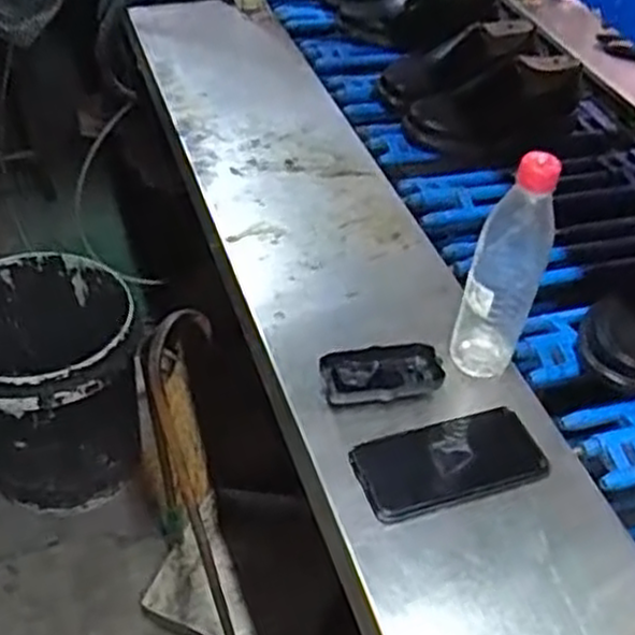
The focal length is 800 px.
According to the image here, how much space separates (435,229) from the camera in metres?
1.05

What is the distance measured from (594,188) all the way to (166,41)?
0.67 metres

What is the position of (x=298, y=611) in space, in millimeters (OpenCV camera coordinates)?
(-32, 487, 1300)

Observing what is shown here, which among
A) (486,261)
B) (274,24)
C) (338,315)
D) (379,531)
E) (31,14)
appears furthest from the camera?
(31,14)

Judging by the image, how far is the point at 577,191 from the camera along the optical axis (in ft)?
3.63

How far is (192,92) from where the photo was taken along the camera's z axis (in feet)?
3.81

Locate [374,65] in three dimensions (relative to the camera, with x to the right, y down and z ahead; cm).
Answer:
(9.4, -41.0, 133.8)

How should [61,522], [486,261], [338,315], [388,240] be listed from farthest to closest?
[61,522]
[388,240]
[338,315]
[486,261]

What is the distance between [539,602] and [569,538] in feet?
0.23

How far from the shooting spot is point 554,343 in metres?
0.87

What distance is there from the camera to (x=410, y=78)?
1254mm

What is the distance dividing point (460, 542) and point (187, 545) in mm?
866

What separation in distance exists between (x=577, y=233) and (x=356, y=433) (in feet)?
1.56

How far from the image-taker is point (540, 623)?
582 millimetres

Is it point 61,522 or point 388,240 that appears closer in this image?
point 388,240

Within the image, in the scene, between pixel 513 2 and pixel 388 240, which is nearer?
pixel 388 240

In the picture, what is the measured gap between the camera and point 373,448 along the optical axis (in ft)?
2.24

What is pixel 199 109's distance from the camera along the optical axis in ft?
3.68

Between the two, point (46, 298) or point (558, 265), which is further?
point (46, 298)

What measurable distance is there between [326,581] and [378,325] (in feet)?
2.18

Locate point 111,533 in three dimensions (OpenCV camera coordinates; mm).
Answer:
(-382, 401, 1482)

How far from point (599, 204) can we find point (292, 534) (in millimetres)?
735

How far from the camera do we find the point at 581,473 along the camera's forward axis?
70.4 centimetres
